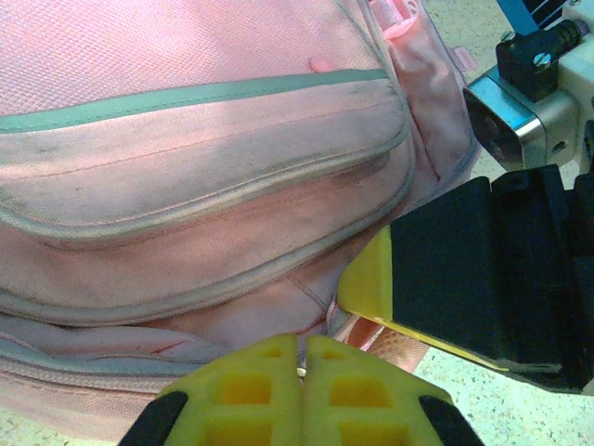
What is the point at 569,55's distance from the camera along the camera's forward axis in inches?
5.01

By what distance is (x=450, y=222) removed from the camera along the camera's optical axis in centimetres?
11.8

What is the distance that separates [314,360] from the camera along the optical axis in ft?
0.246

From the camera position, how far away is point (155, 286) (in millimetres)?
142

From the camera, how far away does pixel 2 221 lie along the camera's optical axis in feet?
0.429

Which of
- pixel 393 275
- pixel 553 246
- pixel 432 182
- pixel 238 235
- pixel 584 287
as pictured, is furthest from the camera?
pixel 432 182

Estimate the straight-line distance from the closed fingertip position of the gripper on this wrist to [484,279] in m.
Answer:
0.057

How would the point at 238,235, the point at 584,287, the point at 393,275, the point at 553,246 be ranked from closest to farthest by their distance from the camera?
the point at 584,287
the point at 553,246
the point at 393,275
the point at 238,235

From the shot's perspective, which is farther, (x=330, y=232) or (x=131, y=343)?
(x=330, y=232)

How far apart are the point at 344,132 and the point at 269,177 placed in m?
0.052

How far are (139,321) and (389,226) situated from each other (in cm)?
10.1

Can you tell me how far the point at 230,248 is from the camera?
155 millimetres

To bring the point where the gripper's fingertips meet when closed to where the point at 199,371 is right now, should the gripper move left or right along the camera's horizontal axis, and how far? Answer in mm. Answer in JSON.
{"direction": "left", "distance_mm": 21}

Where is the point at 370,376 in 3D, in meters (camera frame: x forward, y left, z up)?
(0.069, -0.014, -0.030)

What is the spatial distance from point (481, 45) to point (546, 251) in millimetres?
366

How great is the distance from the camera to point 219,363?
0.242 ft

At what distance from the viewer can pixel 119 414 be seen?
0.124m

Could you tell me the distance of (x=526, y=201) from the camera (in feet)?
0.369

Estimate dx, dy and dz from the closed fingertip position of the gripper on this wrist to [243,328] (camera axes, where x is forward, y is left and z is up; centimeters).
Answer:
(5.6, 2.3, -0.9)

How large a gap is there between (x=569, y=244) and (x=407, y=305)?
0.157 ft

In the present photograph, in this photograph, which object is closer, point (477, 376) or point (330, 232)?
point (330, 232)

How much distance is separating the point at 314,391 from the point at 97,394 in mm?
94

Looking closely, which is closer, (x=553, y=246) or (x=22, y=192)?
(x=553, y=246)

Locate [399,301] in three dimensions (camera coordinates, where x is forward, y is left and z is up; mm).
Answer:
(118, -34, -26)

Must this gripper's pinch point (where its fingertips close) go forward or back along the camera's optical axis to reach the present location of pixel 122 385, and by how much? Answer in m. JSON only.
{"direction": "forward", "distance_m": 0.027}

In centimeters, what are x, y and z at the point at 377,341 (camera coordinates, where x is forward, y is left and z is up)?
(15.3, -3.4, -5.0)

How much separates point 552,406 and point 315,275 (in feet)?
0.762
